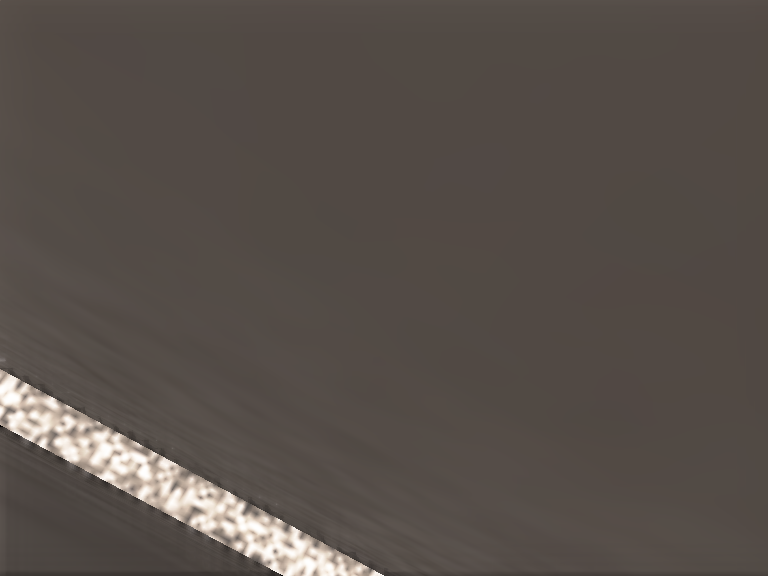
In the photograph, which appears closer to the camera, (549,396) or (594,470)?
(549,396)

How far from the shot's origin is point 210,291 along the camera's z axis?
246mm

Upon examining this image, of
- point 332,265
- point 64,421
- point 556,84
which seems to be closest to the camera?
point 556,84

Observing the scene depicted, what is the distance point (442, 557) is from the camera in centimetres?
61.2

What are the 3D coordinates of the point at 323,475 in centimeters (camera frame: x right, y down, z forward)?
(-4.5, 14.0, 51.3)

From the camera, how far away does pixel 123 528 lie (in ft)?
0.667

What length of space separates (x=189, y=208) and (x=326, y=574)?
118.1cm

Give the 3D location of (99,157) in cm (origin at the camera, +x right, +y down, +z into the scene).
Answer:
(-7.8, -3.6, 18.7)

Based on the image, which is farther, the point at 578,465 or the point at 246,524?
the point at 246,524

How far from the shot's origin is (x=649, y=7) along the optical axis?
7.7cm

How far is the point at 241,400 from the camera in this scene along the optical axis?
402 millimetres

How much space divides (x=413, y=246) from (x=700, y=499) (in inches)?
4.84

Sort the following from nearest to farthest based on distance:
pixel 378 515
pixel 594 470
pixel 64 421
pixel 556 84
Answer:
pixel 556 84 < pixel 594 470 < pixel 378 515 < pixel 64 421

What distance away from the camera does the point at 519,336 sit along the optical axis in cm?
16.4

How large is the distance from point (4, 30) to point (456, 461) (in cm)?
22.5

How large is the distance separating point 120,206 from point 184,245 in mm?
22

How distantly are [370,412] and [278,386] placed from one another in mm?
58

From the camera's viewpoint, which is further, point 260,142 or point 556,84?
point 260,142

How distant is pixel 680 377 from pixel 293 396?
216 millimetres

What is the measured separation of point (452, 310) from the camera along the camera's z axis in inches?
6.62

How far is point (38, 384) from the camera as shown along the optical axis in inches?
43.29

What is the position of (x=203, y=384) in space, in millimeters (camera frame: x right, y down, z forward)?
(-109, 58, 415)

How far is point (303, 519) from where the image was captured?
3.226ft
